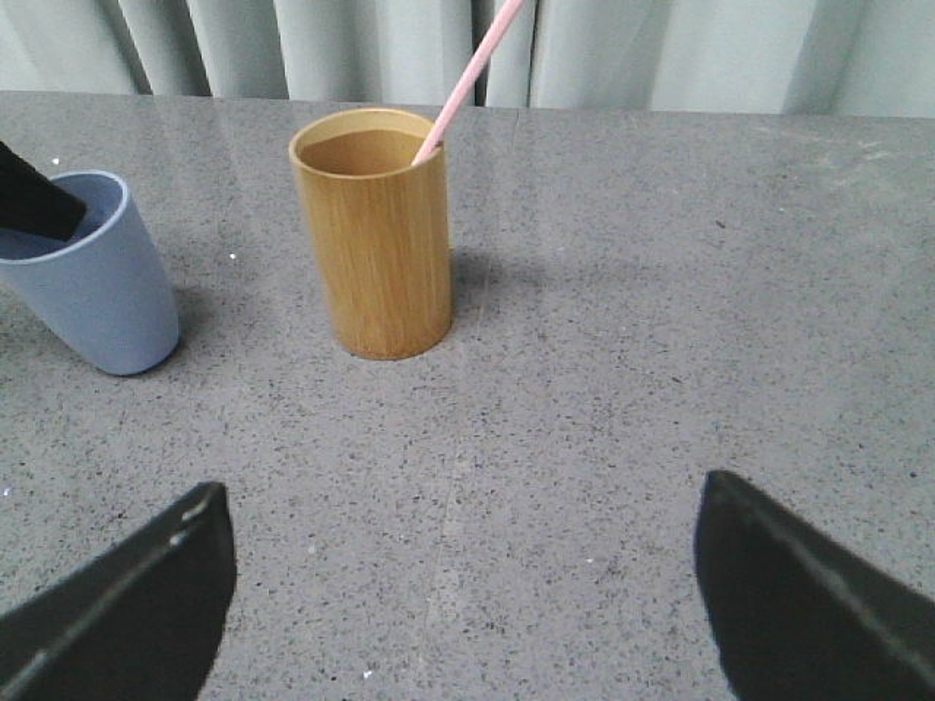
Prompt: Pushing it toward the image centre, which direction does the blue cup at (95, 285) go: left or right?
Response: Right.

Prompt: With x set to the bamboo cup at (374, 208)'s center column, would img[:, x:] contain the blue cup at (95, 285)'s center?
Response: No.

